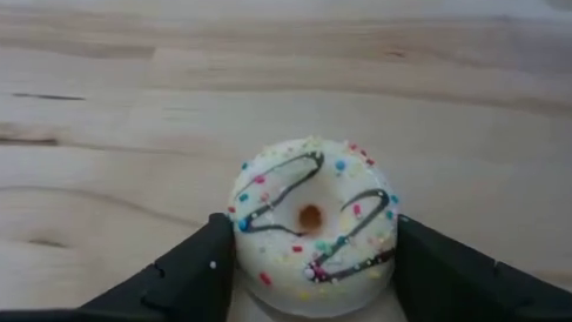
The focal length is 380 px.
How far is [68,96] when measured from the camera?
0.467 ft

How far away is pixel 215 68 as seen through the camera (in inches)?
5.79

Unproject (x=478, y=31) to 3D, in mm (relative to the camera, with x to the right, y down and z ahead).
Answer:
(77, -52, 153)

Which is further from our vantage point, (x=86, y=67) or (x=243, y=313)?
(x=86, y=67)

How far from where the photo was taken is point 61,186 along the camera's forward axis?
0.122 meters

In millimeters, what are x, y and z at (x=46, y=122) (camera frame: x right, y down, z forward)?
(-88, -14, 136)

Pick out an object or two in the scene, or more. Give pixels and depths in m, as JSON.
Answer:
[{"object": "small cream donut", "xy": [311, 230], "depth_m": 0.098}]

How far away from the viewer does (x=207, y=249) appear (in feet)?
0.265

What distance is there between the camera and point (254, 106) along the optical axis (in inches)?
5.39

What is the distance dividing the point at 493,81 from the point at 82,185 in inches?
5.82

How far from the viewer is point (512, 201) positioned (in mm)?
115

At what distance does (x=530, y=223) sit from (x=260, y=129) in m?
0.087

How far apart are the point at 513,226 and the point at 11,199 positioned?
0.156 meters

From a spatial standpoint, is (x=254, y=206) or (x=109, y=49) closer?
(x=254, y=206)

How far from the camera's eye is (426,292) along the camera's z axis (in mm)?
83

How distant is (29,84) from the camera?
14.6 cm

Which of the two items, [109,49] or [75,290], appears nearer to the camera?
[75,290]

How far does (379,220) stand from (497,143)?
0.059m
